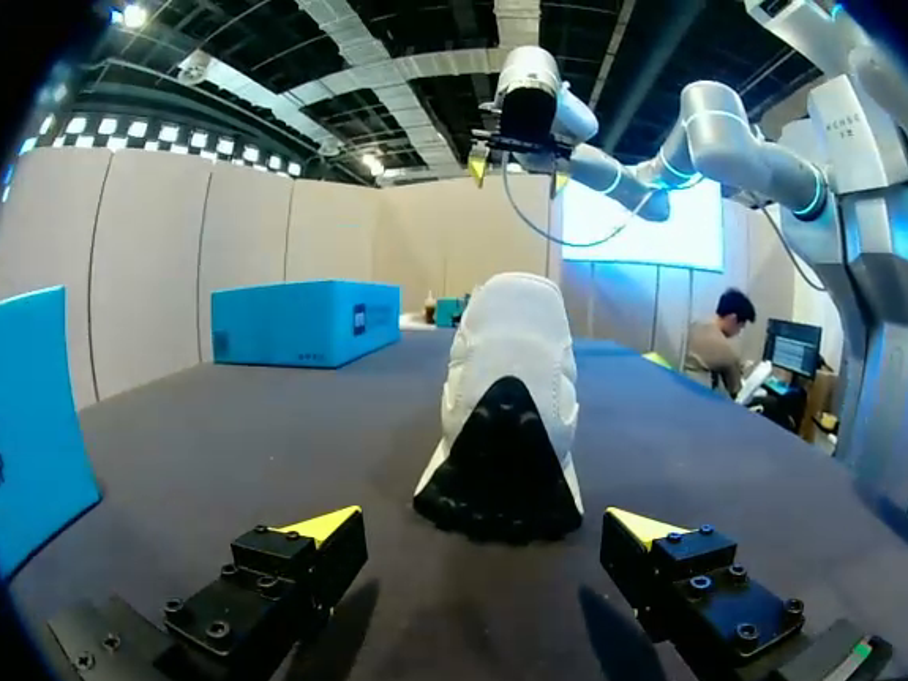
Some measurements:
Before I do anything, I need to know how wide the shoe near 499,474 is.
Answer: Maybe 6.2cm.
